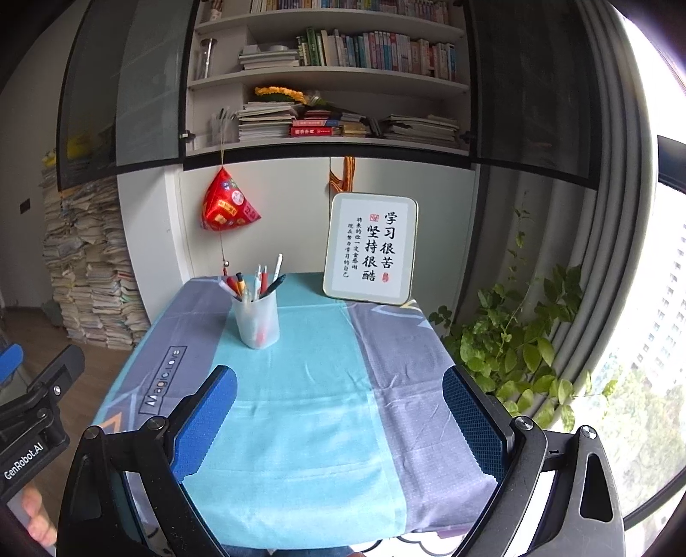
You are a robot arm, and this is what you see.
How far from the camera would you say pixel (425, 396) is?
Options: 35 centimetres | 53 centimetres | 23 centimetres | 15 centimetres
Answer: 35 centimetres
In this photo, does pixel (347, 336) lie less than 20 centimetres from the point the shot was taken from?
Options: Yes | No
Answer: No
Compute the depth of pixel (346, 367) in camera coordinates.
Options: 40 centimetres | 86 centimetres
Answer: 40 centimetres
